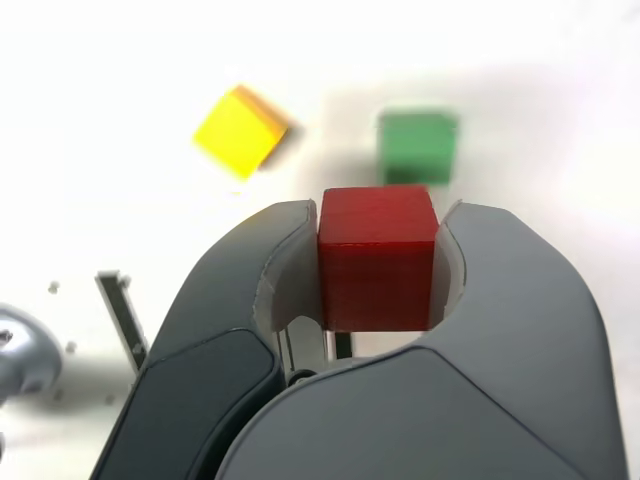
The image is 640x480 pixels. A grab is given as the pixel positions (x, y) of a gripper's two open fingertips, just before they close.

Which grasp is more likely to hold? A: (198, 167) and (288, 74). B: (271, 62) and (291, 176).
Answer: A

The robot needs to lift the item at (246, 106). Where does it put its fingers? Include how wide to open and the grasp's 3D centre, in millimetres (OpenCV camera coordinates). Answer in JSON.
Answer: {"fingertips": [[207, 94], [282, 160]], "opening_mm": 62, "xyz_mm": [-46, -72, 251]}

